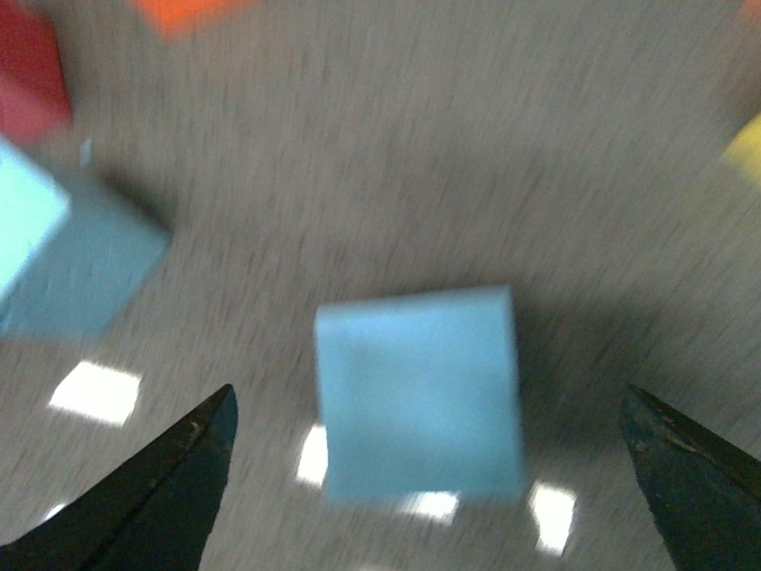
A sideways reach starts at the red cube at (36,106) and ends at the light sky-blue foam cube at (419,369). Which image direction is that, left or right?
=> right
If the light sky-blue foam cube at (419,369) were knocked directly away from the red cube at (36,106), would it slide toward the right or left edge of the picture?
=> right
